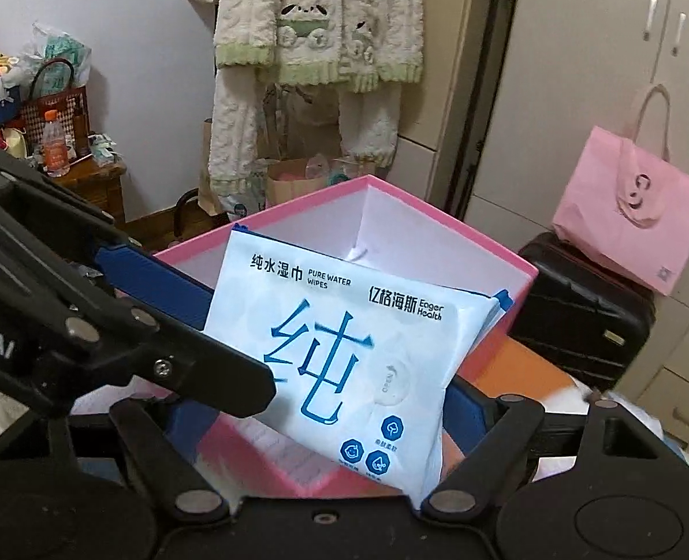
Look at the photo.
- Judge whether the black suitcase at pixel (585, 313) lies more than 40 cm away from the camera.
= Yes
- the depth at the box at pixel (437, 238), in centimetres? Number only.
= 42.4
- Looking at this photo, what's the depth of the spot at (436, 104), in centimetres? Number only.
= 117.5
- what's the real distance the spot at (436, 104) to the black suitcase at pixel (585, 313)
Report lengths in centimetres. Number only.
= 73.0
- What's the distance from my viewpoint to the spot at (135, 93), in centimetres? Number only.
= 124.7
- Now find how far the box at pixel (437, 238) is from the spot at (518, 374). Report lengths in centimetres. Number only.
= 16.3
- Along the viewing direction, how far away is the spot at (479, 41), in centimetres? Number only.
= 107.5
